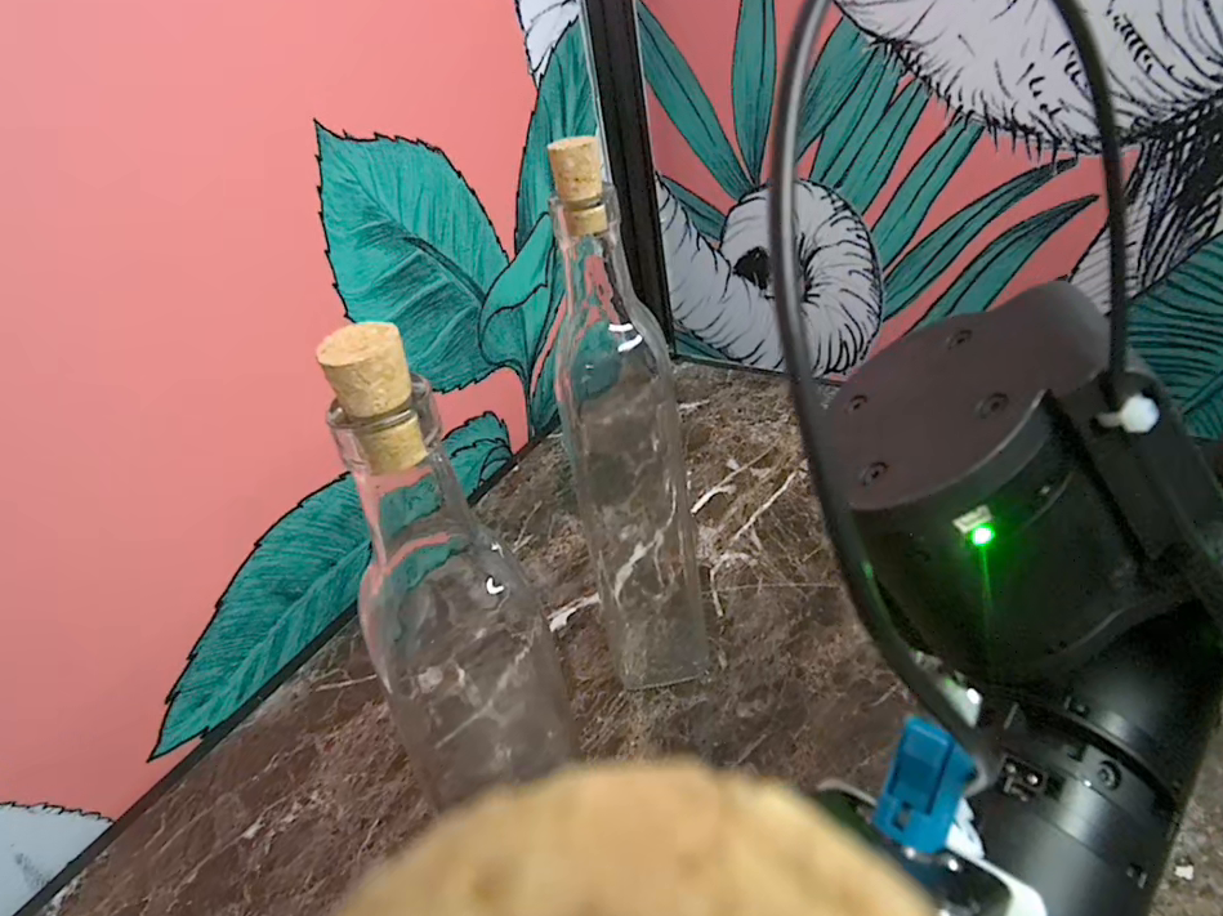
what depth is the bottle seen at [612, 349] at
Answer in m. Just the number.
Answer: 0.388
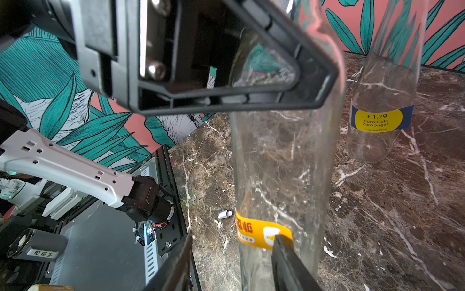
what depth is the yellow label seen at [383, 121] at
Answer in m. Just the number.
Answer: 0.247
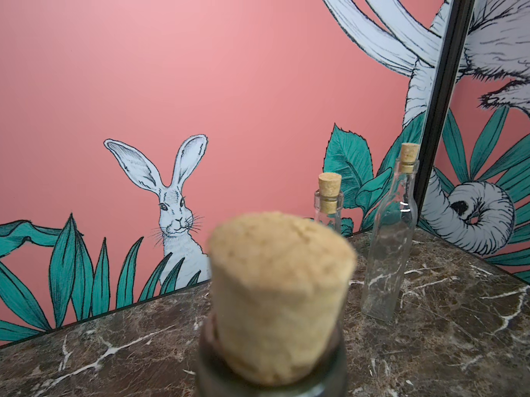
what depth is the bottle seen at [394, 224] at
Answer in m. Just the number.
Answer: 0.368
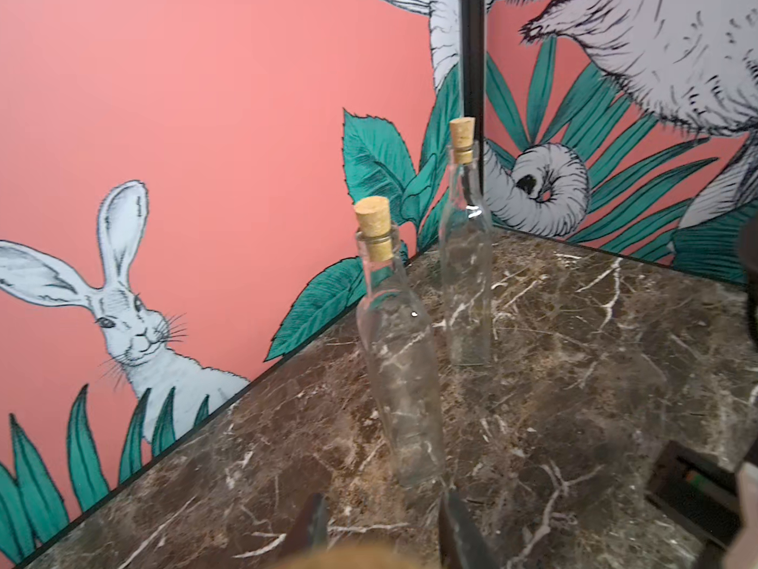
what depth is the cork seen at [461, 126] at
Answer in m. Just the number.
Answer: 0.328
